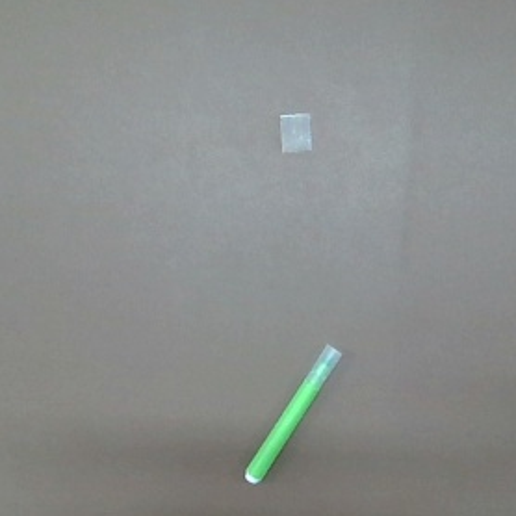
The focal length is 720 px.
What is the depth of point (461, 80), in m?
0.57
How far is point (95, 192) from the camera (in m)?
0.59
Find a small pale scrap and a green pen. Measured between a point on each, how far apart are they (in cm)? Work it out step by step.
Small pale scrap: at (296, 127), depth ≈ 57.6 cm
Green pen: at (292, 416), depth ≈ 59.4 cm
Difference across the image ≈ 23.4 cm
Depth difference = 59.4 - 57.6 = 1.8 cm
Distance = sqrt(difference across the image^2 + depth difference^2) = sqrt(23.4^2 + 1.8^2) = 23.5 cm
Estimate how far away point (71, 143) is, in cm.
58.5
